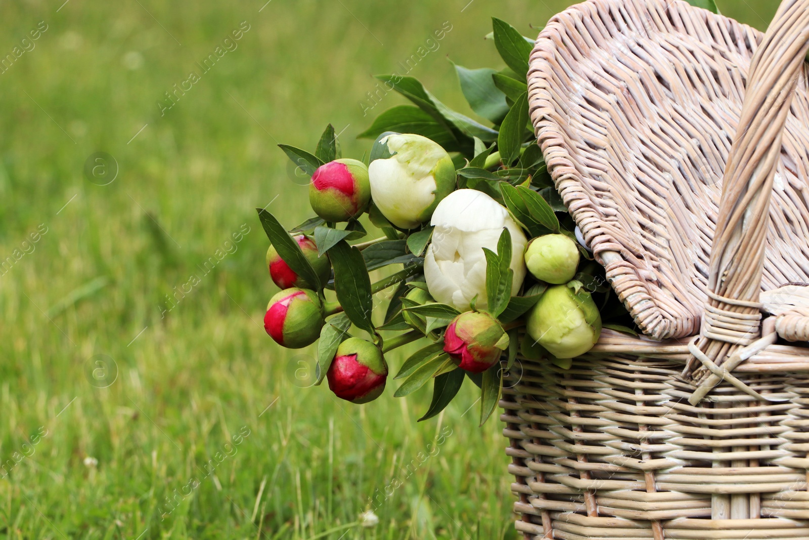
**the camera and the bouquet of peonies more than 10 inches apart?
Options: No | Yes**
Yes

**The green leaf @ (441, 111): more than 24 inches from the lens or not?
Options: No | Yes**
Yes

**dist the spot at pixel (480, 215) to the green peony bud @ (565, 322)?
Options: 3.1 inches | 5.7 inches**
3.1 inches

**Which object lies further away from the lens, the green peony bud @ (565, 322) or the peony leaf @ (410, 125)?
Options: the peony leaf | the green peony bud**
the peony leaf

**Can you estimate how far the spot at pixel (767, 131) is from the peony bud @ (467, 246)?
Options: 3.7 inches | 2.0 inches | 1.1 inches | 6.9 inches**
6.9 inches

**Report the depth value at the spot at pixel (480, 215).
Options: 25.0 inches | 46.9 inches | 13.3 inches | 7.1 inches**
25.0 inches

